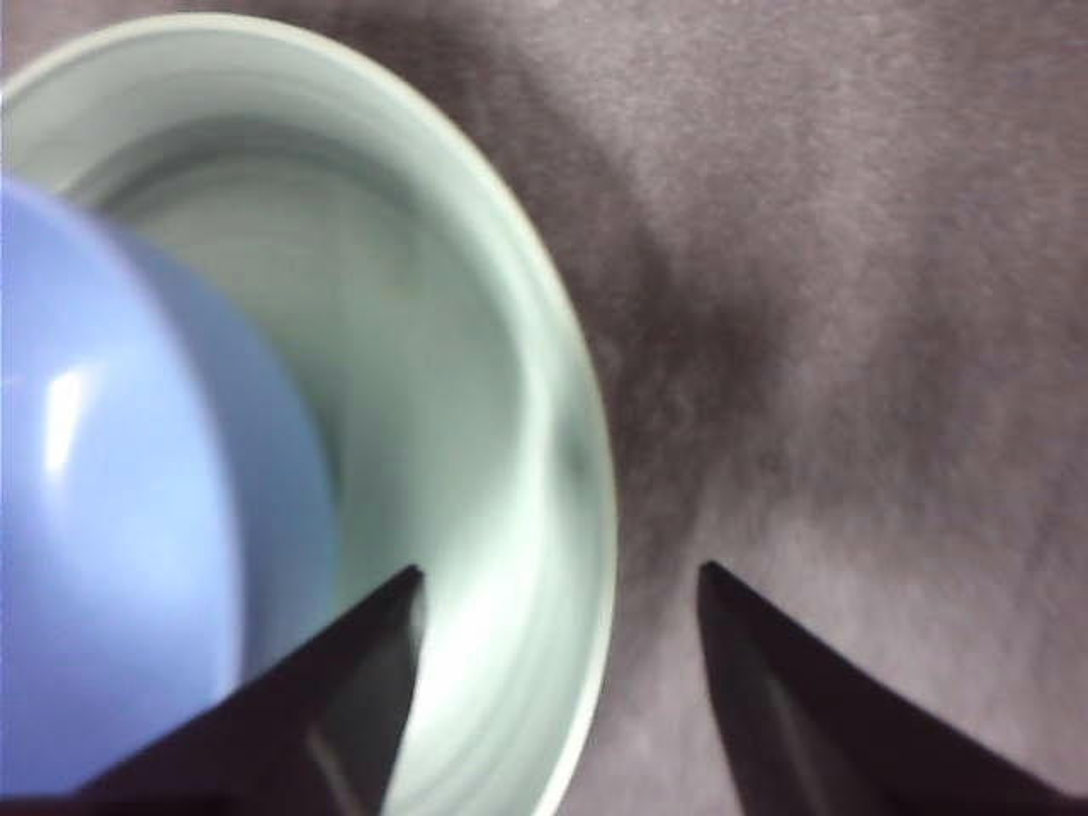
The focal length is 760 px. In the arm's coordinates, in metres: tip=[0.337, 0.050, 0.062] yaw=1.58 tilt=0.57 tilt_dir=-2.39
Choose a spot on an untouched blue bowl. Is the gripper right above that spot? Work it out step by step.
Untouched blue bowl: pixel (167, 565)
Going straight down, the gripper lands at: (590, 577)
Offset right in the picture: about -0.109 m
Offset up in the picture: about -0.008 m
Picture right, in the arm's axes = (cos(yaw), sin(yaw)) = (cos(1.58), sin(1.58)) = (-0.009, 1.000)
Picture up, in the arm's axes = (-sin(yaw), cos(yaw)) = (-1.000, -0.009)
Move = offset right * picture right + offset up * picture up = -0.109 * (-0.009, 1.000) + (-0.008) * (-1.000, -0.009) = (0.009, -0.109) m
Target = tip + move = (0.337, 0.050) + (0.009, -0.109) = (0.346, -0.059) m
Length of the move = sqrt(0.009^2 + (-0.109)^2) = 0.109 m
Lined up (within 0.02 m)? 0.109 >= 0.02, so no
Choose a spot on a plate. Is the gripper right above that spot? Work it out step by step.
Plate: pixel (247, 143)
Going straight down, the gripper lands at: (590, 577)
Offset right in the picture: about -0.092 m
Offset up in the picture: about 0.093 m
Picture right, in the arm's axes = (cos(yaw), sin(yaw)) = (cos(1.58), sin(1.58)) = (-0.009, 1.000)
Picture up, in the arm's axes = (-sin(yaw), cos(yaw)) = (-1.000, -0.009)
Move = offset right * picture right + offset up * picture up = -0.092 * (-0.009, 1.000) + 0.093 * (-1.000, -0.009) = (-0.092, -0.093) m
Target = tip + move = (0.337, 0.050) + (-0.092, -0.093) = (0.245, -0.043) m
Length of the move = sqrt((-0.092)^2 + (-0.093)^2) = 0.131 m
Lined up (within 0.02 m)? 0.131 >= 0.02, so no
